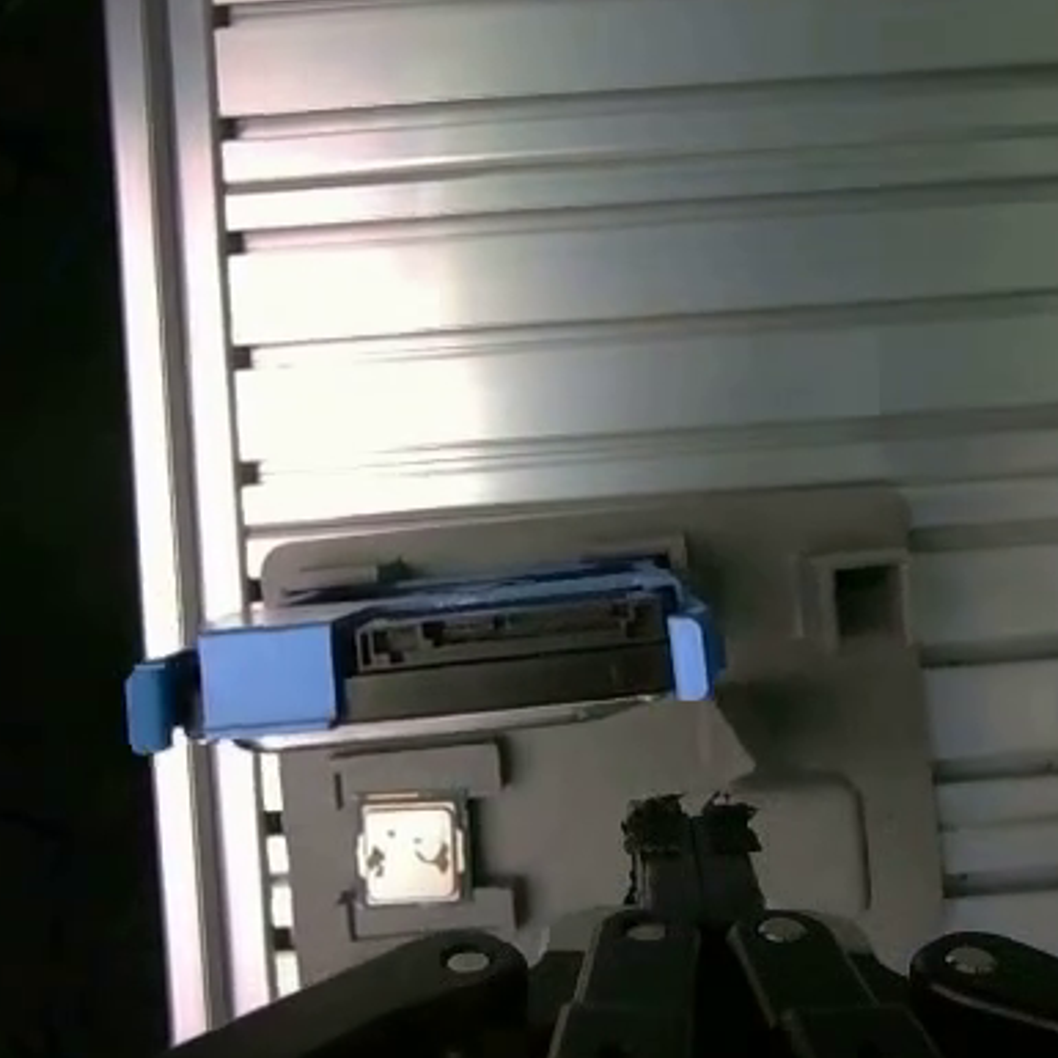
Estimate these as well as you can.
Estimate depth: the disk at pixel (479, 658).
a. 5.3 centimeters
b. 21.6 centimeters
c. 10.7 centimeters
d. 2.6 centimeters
b. 21.6 centimeters
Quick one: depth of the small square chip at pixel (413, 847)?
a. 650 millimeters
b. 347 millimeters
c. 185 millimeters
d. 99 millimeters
b. 347 millimeters
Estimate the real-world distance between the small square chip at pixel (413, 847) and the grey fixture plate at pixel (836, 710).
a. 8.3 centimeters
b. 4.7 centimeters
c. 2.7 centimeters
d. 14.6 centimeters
d. 14.6 centimeters
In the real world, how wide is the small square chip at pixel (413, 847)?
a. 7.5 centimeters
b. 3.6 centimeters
b. 3.6 centimeters
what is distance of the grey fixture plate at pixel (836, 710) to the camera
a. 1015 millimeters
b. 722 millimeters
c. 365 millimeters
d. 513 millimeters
c. 365 millimeters
